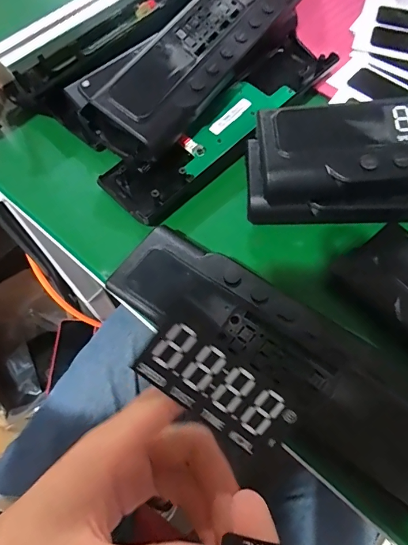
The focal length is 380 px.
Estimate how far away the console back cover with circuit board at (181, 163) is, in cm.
34.8
